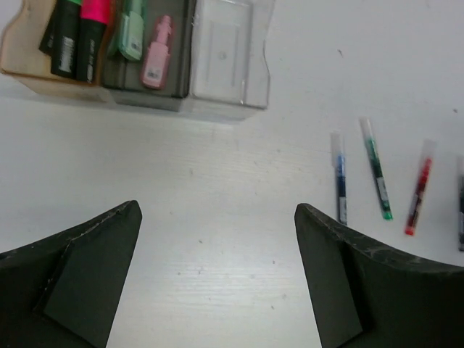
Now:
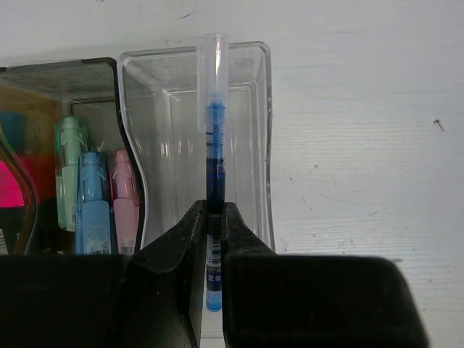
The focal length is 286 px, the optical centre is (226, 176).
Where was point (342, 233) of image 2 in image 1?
[290, 99]
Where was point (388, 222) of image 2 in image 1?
[314, 98]
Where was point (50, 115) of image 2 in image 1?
out of view
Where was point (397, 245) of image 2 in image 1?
[317, 112]
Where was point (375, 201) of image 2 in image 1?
[308, 85]
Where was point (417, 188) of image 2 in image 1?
[328, 82]
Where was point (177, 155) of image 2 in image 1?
[201, 32]
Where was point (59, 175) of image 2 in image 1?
[126, 15]
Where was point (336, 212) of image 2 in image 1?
[288, 87]
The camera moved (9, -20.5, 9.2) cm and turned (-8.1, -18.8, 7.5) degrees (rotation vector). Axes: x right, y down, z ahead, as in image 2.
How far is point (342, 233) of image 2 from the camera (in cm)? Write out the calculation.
In image 1: (290, 99)
Lens distortion: small
Without the rotation = (290, 99) rotated by (8.1, 18.8, -7.5) degrees = (391, 22)
Parallax in y = 22 - 233 = -211 px
Pixels from centre = 22 - 176 = -154 px
Depth = (focal length * move down - pixels from centre * move ahead) / parallax = (286 * (-20.5) - (-154) * 9.2) / (-211) = (-5863 - (-1416.8)) / (-211) = -4446.2 / (-211) = 21.1 cm
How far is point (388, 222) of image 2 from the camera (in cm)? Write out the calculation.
In image 1: (314, 98)
Lens distortion: small
Without the rotation = (314, 98) rotated by (8.1, 18.8, -7.5) degrees = (425, 13)
Parallax in y = 13 - 222 = -209 px
Pixels from centre = 13 - 176 = -163 px
Depth = (focal length * move down - pixels from centre * move ahead) / parallax = (286 * (-20.5) - (-163) * 9.2) / (-209) = (-5863 - (-1499.6)) / (-209) = -4363.4 / (-209) = 20.9 cm
